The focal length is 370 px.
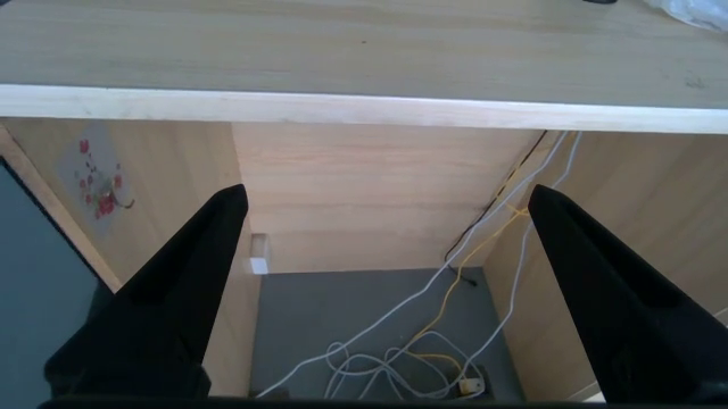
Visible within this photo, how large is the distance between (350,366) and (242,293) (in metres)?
0.378

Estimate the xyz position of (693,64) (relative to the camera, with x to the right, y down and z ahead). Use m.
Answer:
(0.211, -0.097, 0.253)

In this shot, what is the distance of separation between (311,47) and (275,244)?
944 millimetres

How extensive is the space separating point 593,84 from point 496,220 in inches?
38.17

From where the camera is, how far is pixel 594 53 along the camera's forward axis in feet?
0.819

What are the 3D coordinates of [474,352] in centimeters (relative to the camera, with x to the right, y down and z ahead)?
(31.8, 41.7, 114.8)

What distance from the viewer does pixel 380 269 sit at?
1.289m

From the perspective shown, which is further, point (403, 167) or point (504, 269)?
point (504, 269)

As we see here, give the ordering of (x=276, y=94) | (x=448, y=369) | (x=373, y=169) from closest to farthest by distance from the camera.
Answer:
(x=276, y=94), (x=373, y=169), (x=448, y=369)

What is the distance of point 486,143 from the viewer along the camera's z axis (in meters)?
0.921

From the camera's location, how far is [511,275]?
3.757 feet

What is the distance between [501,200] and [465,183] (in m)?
0.128

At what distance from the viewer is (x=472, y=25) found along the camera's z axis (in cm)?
27.1

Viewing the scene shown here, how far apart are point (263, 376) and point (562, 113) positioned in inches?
42.23

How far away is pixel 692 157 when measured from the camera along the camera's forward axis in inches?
24.77

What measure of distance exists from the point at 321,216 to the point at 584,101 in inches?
34.87

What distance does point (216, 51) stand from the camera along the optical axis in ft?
0.670

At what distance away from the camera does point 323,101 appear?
6.84 inches

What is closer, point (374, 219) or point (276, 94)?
point (276, 94)

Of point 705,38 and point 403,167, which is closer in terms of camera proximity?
point 705,38

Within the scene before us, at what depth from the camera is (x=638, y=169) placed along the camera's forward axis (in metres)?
0.722

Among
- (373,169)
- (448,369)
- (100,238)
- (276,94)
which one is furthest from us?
(448,369)

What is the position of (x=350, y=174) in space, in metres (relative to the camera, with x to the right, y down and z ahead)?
(-0.040, -0.093, 0.941)
